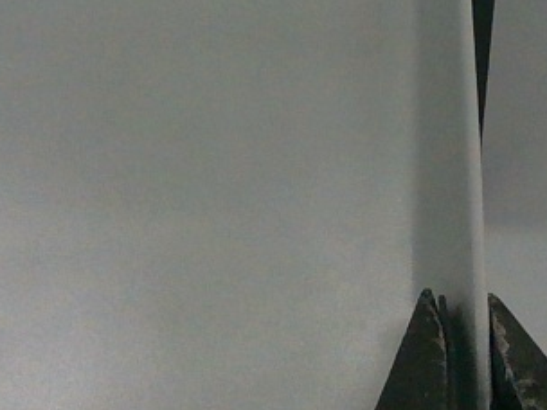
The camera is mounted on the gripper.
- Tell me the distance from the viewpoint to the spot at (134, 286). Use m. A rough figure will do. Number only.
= 0.11
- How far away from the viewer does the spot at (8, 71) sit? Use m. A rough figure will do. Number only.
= 0.14
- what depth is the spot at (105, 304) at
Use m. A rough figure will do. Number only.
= 0.11
